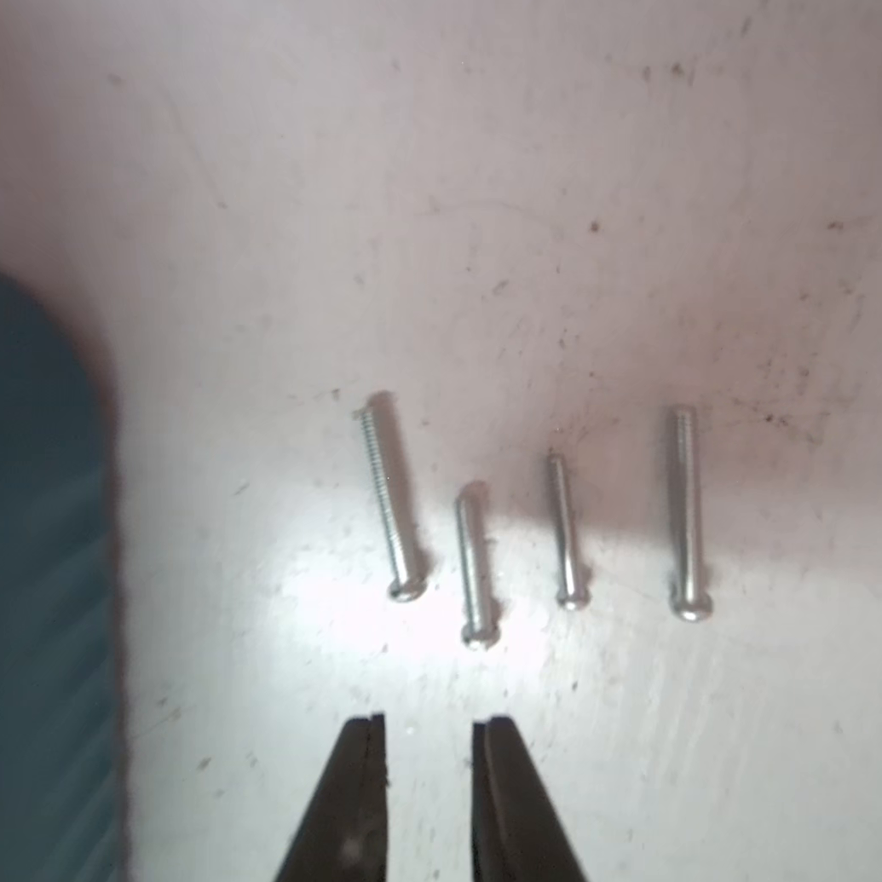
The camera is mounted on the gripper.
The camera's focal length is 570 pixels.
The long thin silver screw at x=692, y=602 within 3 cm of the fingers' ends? nope
